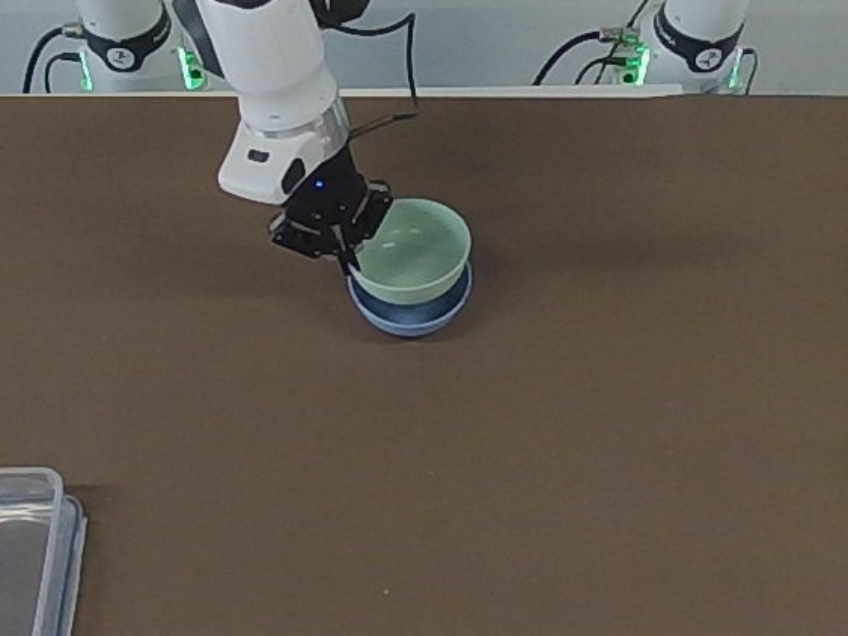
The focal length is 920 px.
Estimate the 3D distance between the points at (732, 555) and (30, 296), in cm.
79.6
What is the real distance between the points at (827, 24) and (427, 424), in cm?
150.5
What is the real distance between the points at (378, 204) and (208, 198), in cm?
31.7
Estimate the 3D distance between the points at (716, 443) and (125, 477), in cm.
60.4
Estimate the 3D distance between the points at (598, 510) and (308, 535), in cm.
28.6
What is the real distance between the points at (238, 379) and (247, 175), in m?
0.289
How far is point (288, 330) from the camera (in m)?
1.027
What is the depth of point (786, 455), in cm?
94.8
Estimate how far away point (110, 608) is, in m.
0.852
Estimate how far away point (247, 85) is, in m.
0.751
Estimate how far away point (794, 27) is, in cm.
199.3
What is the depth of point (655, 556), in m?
0.890
